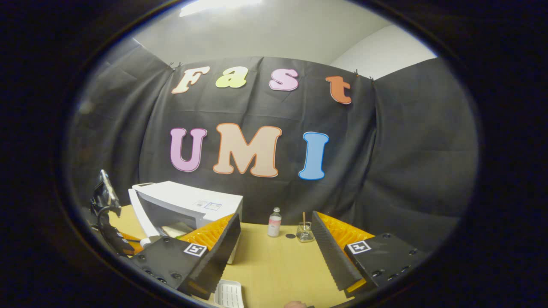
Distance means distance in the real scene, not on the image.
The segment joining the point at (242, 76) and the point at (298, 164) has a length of 75.3 centimeters.
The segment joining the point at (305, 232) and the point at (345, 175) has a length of 44.4 centimeters.
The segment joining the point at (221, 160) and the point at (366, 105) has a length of 102.5 centimeters.
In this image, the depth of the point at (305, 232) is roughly 58.0 centimeters.
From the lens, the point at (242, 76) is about 75.8 centimeters away.
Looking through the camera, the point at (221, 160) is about 71.6 centimeters away.
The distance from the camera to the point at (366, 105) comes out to 72.7 centimeters.
